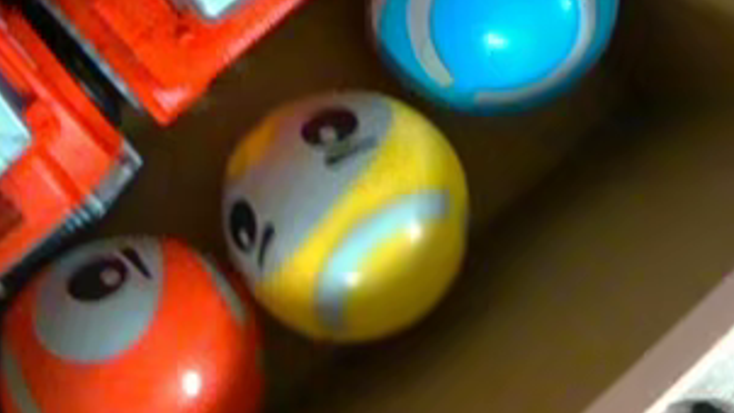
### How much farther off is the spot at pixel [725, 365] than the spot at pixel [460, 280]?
~46 mm

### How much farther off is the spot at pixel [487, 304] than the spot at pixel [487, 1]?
~36 mm

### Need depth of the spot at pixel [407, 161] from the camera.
~170 mm

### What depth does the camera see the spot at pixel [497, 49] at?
~165 mm

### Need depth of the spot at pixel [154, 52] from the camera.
~154 mm

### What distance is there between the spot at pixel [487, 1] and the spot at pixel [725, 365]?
~170 mm

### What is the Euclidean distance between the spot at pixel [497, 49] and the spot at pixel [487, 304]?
~67 mm

